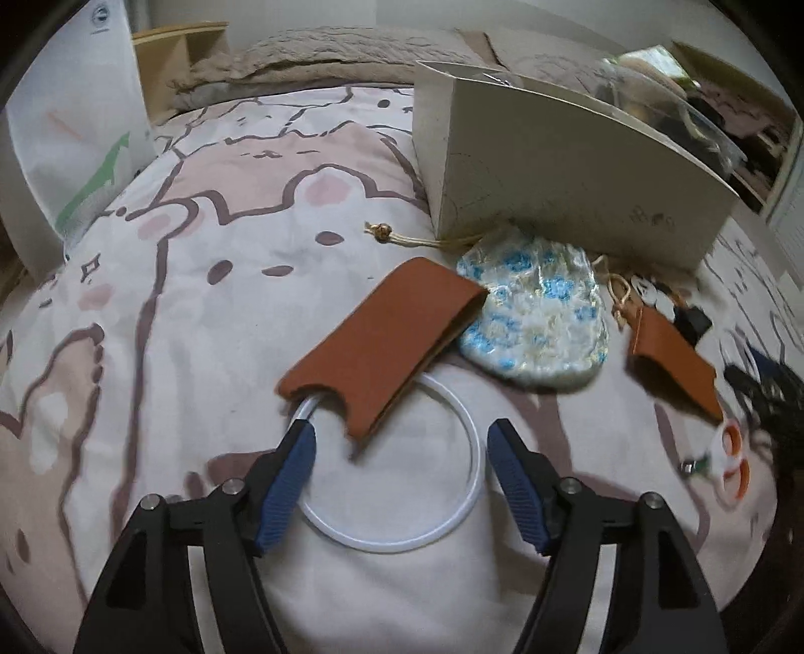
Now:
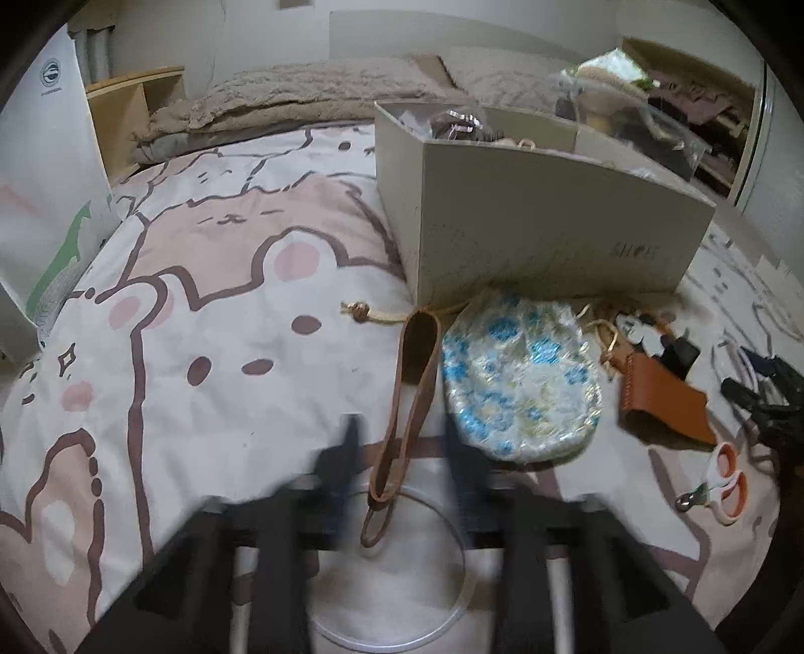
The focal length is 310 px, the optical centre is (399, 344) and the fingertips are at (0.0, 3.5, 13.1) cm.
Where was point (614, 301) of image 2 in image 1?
[631, 264]
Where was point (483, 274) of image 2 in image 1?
[503, 210]
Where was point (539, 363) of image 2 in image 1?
[551, 298]
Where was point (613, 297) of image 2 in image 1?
[631, 261]
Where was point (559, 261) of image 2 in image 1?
[578, 212]
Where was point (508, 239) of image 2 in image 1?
[530, 178]
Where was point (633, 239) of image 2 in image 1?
[653, 207]
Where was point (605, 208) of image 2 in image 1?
[627, 167]
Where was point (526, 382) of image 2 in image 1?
[536, 311]
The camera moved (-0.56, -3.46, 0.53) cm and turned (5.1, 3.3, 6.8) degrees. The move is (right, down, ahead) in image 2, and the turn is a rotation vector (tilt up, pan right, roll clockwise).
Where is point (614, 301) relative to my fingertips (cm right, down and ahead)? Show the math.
In image 1: (631, 264)
Lens distortion: too large to triangulate
Depth ≈ 21.2 cm
Right of the camera ≈ 18.1 cm
Down from the camera ≈ -3.7 cm
From the fingertips = (right, down, depth) - fingertips = (18.1, -3.7, 21.2) - (0.0, 3.5, 13.1) = (18.1, -7.2, 8.1) cm
If I closed now, would that point be between the fingertips? no
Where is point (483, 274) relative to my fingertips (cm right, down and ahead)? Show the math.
In image 1: (503, 210)
Lens distortion: too large to triangulate
Depth ≈ 18.8 cm
Right of the camera ≈ 5.3 cm
Down from the camera ≈ -4.4 cm
From the fingertips = (right, down, depth) - fingertips = (5.3, -4.4, 18.8) - (0.0, 3.5, 13.1) = (5.3, -7.9, 5.7) cm
If I closed now, would that point be between the fingertips? no
